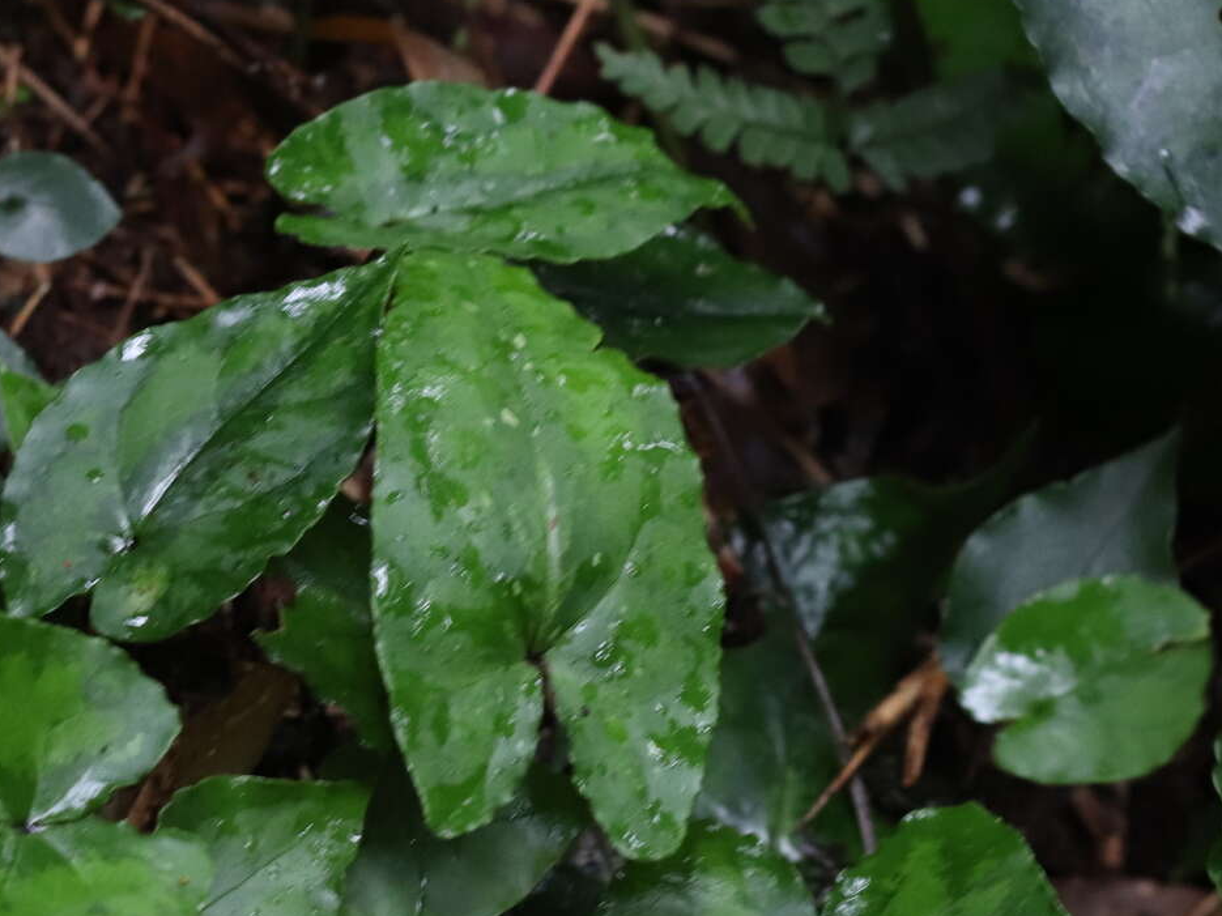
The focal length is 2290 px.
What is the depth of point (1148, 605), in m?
0.483
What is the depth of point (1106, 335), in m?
0.575
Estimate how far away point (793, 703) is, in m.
0.489
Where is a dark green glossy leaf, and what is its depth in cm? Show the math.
Pixel: (537, 558)
Edges: (463, 254), (629, 852)
Span in pixels = sqrt((629 - 463)**2 + (852 - 254)**2) = 621 px
Real span ~ 10.7 cm
Distance = focal length * real span / span in pixels = 2290 * 10.7 / 621 = 39.5 cm
